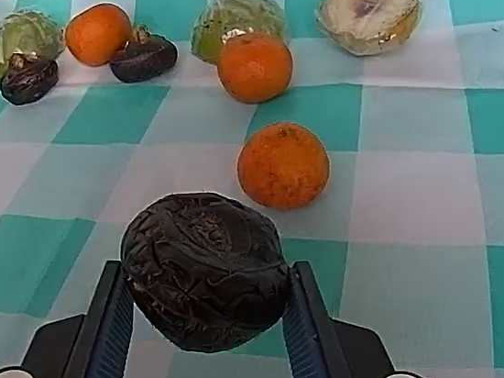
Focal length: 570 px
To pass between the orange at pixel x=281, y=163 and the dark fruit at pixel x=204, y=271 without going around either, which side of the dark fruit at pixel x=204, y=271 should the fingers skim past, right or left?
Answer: Right.
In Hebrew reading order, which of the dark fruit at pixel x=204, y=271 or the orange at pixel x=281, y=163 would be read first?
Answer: The orange.
